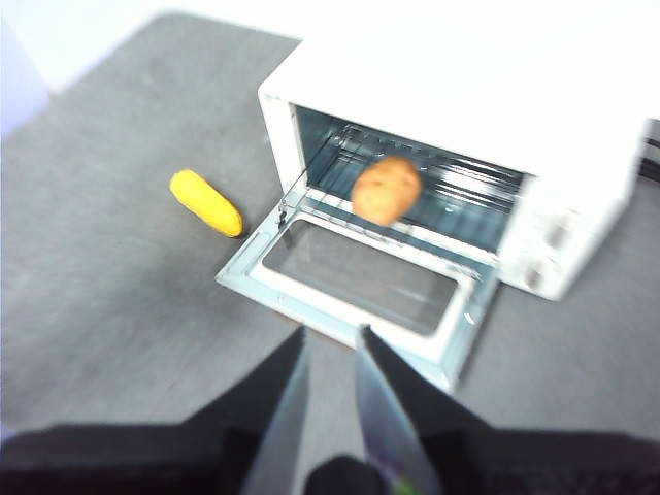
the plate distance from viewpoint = not in frame
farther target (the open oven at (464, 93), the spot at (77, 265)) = the spot at (77, 265)
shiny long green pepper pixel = no shiny long green pepper in this image
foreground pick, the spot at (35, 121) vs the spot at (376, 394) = the spot at (376, 394)
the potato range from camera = 19 inches
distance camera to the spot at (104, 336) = 22 inches
